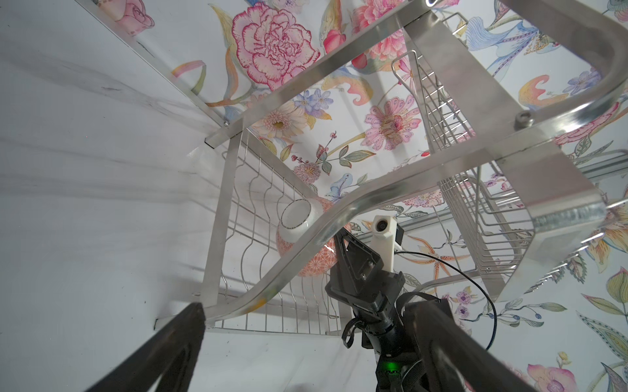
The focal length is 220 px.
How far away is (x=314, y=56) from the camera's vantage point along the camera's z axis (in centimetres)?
38.8

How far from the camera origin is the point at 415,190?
0.16 m

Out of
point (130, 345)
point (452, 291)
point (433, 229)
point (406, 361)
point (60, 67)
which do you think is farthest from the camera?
point (433, 229)

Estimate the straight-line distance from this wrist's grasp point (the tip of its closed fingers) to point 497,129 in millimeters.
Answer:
149

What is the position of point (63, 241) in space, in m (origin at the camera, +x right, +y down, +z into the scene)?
(-0.220, 0.042, 0.195)

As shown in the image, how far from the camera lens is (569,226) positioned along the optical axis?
125 millimetres

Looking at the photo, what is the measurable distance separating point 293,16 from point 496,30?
0.35 meters

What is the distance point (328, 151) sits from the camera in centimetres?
58.0

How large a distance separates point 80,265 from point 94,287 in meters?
0.02

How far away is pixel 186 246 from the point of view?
0.951 feet

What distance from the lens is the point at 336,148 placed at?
1.886 ft

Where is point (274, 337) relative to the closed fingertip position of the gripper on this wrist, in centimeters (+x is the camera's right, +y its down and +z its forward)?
(-6.1, 17.8, 27.2)

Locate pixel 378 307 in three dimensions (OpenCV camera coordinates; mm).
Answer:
(80, 129, 259)

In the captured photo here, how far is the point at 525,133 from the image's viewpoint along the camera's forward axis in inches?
5.04

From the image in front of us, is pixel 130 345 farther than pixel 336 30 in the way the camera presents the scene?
No

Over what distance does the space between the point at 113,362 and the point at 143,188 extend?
0.541 feet

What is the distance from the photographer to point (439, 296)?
0.74 meters

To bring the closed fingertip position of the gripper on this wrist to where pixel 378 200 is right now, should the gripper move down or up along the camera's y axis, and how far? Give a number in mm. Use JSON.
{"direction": "up", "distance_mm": 44}

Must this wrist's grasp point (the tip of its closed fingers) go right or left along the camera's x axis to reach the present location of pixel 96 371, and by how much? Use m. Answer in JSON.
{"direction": "left", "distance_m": 0.182}

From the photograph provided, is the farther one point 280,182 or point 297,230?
point 280,182

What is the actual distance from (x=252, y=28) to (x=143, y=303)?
1.256ft

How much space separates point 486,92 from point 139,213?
1.162 feet

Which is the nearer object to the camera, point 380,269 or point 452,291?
point 380,269

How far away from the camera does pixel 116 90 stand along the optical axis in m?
0.28

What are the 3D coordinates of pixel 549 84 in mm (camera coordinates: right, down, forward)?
(502, -211, 461)

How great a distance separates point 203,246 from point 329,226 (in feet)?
0.72

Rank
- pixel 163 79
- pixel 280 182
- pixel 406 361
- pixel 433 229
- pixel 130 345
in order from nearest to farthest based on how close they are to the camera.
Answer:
pixel 130 345
pixel 406 361
pixel 163 79
pixel 280 182
pixel 433 229
